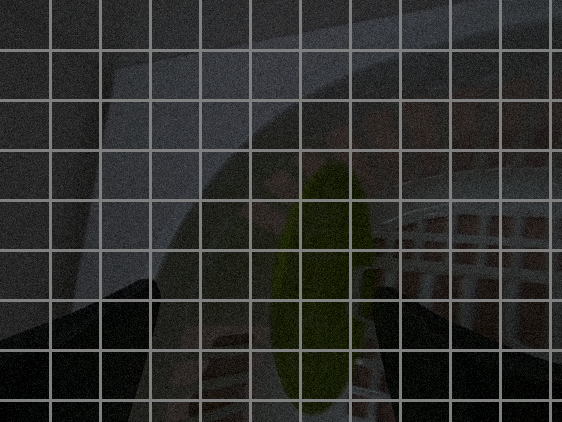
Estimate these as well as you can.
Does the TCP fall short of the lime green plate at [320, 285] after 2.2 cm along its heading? yes
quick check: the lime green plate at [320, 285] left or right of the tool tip right
